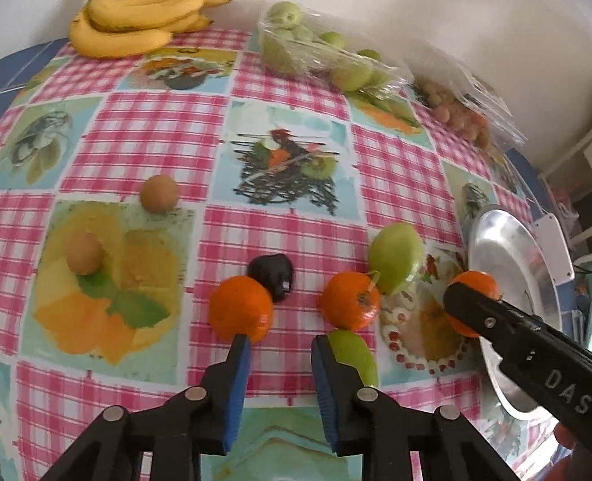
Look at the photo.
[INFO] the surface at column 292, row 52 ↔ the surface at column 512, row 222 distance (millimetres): 317
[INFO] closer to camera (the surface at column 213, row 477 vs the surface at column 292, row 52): surface at column 213, row 477
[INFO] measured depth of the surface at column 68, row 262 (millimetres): 122
